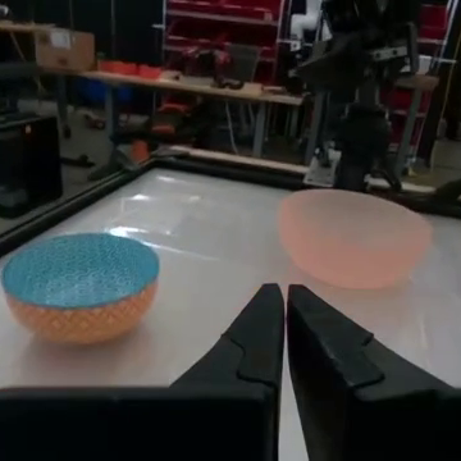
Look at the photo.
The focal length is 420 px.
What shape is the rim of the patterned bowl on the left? Round
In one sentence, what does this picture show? A black gripper is in front of a pale tabletop holding two bowls, with a cluttered workshop in the background.
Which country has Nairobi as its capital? Kenya
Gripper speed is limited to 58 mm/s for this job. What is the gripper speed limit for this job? 58 mm/s
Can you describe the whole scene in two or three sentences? Two bowls rest on a glossy whitish tabletop with a dark edge, one patterned with a teal inside and orange outside, the other plain pale pink. Black gripper fingers reach in from the bottom of the view. Behind the table is a cluttered workshop with a workbench, red shelving and a dark robotic-looking device.
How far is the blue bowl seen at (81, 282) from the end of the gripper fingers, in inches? ~13.0 inches.
